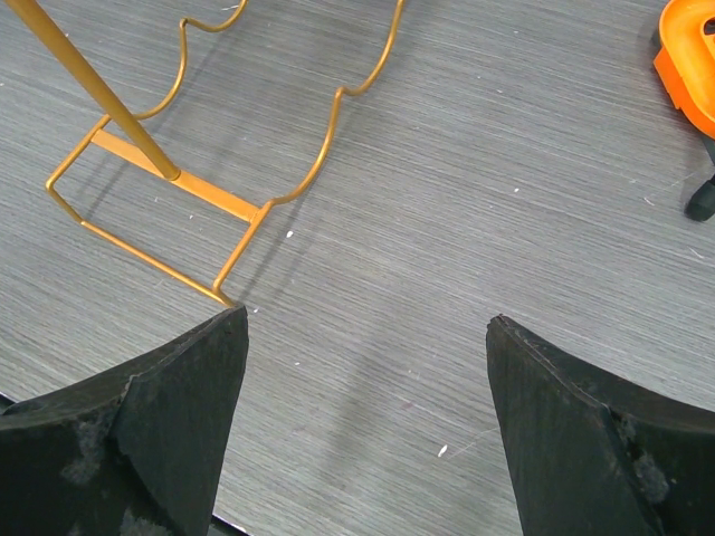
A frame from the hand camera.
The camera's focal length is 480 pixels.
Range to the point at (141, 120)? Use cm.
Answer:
41.7 cm.
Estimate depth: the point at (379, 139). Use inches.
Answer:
15.3 in.
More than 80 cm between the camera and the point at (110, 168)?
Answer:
No.
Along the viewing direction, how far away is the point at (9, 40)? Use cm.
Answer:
46.2 cm.
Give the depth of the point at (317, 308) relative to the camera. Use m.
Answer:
0.346 m.
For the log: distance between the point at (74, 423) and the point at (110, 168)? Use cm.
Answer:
38.8 cm.
